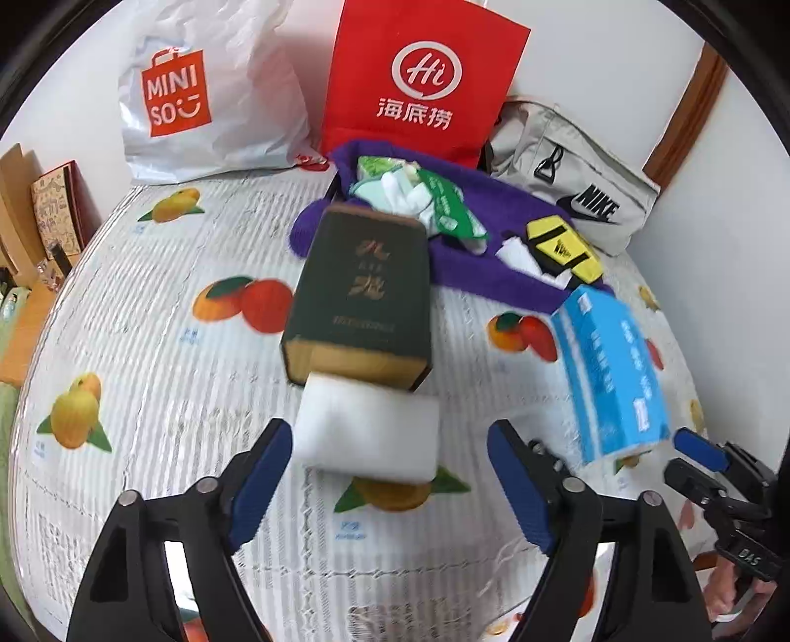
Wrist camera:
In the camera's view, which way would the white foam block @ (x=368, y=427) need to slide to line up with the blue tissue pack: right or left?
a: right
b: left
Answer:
a: right
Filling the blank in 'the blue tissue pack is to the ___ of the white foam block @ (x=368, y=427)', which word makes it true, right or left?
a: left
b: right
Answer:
b: right
